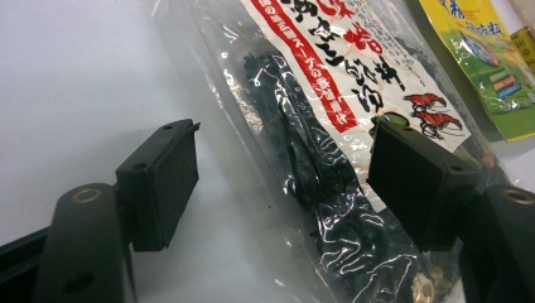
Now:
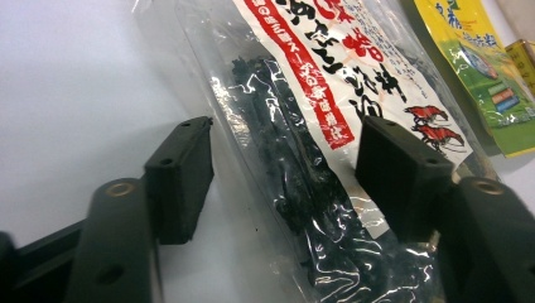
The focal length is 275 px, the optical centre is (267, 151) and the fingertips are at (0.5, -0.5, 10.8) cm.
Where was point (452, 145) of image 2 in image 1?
[449, 129]
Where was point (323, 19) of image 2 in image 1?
[325, 15]
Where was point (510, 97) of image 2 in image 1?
[512, 84]
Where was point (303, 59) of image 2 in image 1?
[307, 54]
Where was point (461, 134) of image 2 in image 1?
[459, 119]
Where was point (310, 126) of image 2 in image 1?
[316, 113]
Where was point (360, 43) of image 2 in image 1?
[360, 37]
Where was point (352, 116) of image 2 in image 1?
[355, 104]
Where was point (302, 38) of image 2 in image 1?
[306, 34]
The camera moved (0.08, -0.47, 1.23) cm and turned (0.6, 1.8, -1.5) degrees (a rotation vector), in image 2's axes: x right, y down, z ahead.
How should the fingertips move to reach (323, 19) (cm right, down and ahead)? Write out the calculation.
In image 1: (325, 15)
Lens distortion: small
With the camera's turn undone = (325, 15) rotated by (-0.6, -1.8, 1.5) degrees = (319, 21)
Disparity in x = 319 − 323 = -4 px, too small to triangulate
Estimated depth ≈ 13.5 cm
Right of the camera = (x − centre x) × depth / focal length = (323 − 267) × 13.5 / 275 = 2.7 cm
Down from the camera = (y − centre y) × depth / focal length = (19 − 151) × 13.5 / 275 = -6.5 cm
From the fingertips = (right, down, depth) − fingertips = (2.7, -6.5, 13.5) − (0.5, -0.5, 10.8) = (2.2, -6.0, 2.7) cm
Between the fingers? no
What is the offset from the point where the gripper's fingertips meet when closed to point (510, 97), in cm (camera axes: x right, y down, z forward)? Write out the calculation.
In image 1: (512, 84)
Lens distortion: small
With the camera's turn undone = (512, 84) rotated by (-0.6, -1.8, 1.5) degrees = (498, 95)
Disparity in x = 498 − 510 = -12 px
Pixels from centre = 498 − 267 = 231 px
Depth = (focal length × move right − pixels from centre × move ahead) / disparity = (275 × 0.08 − 231 × 1.23) / (-12) = (22 − 284.13) / (-12) = -262.13 / (-12) = 21.8 cm
Right of the camera ≈ 19.5 cm
Down from the camera ≈ -4.3 cm
From the fingertips = (right, down, depth) − fingertips = (19.5, -4.3, 21.8) − (0.5, -0.5, 10.8) = (19.0, -3.8, 11.0) cm
Between the fingers? no
